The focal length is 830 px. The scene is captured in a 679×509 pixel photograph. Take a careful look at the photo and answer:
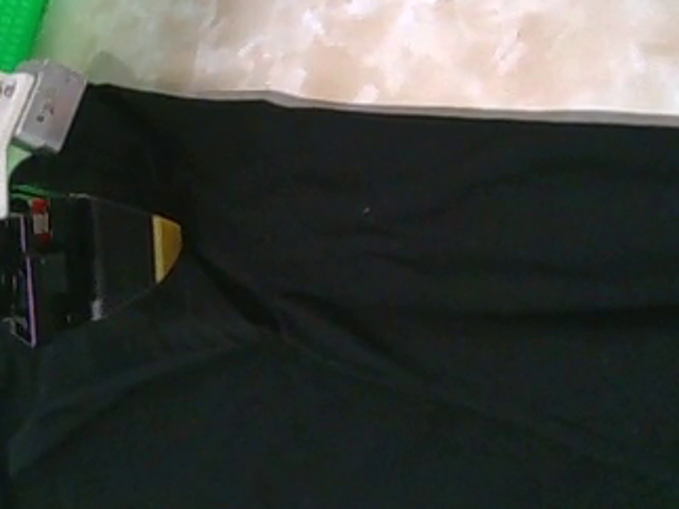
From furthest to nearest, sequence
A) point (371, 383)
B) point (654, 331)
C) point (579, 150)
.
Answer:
point (371, 383), point (579, 150), point (654, 331)

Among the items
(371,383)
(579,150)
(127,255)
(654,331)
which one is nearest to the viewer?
(654,331)

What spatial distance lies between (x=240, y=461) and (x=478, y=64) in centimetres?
21.3

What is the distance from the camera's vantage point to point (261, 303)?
0.409 metres

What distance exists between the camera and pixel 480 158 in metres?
0.346

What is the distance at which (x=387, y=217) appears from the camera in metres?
0.370

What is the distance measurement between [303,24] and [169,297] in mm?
165

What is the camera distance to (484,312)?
33.2 cm

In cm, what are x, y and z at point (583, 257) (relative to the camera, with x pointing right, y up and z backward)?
(9.0, -0.1, -31.1)

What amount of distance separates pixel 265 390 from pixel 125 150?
0.195 m

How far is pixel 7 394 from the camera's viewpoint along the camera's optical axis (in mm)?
544

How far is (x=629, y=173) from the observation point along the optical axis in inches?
12.03

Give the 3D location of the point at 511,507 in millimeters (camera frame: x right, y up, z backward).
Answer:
(62, -91, -311)

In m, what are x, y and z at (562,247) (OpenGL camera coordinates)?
(0.084, 0.003, -0.317)

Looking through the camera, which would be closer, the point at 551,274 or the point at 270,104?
the point at 551,274

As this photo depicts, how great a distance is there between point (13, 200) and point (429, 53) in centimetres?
20.9

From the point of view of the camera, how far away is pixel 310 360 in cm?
38.2

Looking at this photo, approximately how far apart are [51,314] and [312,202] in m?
0.130

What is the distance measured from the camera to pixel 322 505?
362 mm

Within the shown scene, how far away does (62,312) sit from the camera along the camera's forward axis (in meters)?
0.372

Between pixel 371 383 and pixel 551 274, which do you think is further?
pixel 371 383

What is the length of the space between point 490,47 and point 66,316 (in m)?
0.226

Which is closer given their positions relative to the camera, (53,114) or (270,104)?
(53,114)
